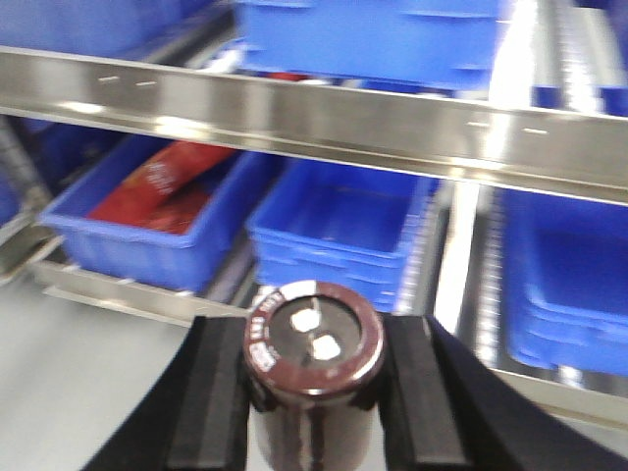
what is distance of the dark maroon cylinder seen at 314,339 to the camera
That's 0.109 m.

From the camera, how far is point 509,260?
1.088 m from the camera.

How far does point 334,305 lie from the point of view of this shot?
Point 334,305 sits about 0.115 m away.

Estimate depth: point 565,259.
Maybe 1.154 m.

